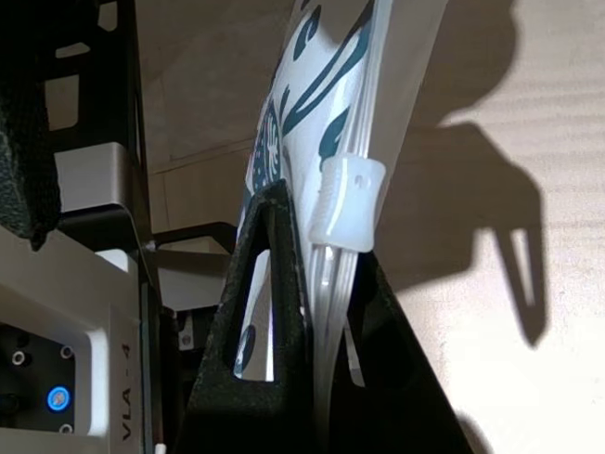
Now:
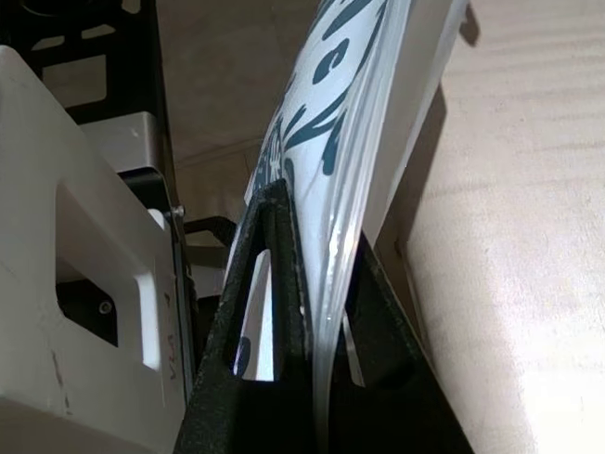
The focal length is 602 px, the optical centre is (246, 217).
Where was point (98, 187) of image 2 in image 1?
[21, 259]
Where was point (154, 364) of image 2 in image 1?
[101, 429]
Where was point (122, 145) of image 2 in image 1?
[90, 176]
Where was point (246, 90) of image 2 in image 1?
[260, 82]
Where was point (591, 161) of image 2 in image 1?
[569, 244]
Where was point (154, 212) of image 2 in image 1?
[115, 254]
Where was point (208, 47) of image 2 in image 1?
[222, 36]
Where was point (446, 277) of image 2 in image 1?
hidden
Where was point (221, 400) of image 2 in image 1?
on the gripper
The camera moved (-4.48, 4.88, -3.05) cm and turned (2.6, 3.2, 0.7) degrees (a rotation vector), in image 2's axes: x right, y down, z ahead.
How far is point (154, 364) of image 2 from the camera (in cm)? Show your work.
In image 1: (101, 429)
Lens distortion: small
With the camera's turn undone = (101, 429) rotated by (-2.6, -3.2, -0.7) degrees = (65, 466)
Shift in y = 466 - 364 = 102 px
Pixels from centre = 466 - 217 = 249 px
Depth = (focal length × move down - pixels from centre × move ahead) / shift = (602 × 4.88 - 249 × (-3.05)) / 102 = (2937.76 - (-759.45)) / 102 = 3697.21 / 102 = 36.2 cm
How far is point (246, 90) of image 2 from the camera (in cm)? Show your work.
In image 1: (260, 82)
Lens distortion: small
With the camera's turn undone = (260, 82) rotated by (-2.6, -3.2, -0.7) degrees = (225, 110)
Shift in x = 225 - 246 = -21 px
Pixels from centre = 225 - 246 = -21 px
Depth = (focal length × move right - pixels from centre × move ahead) / shift = (602 × (-4.48) - (-21) × (-3.05)) / (-21) = (-2696.96 - 64.05) / (-21) = -2761.01 / (-21) = 131.5 cm
